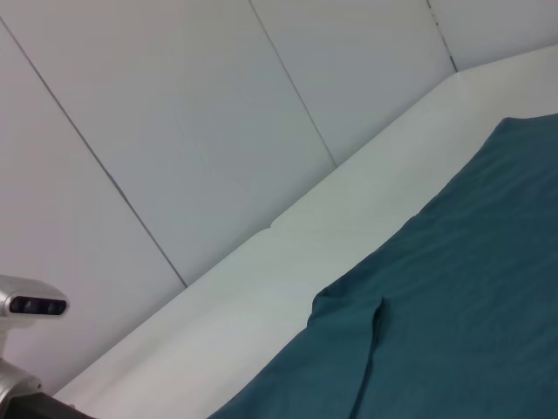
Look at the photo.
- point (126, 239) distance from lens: 0.880 m.
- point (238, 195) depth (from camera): 0.972 m.
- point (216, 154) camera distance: 0.946 m.
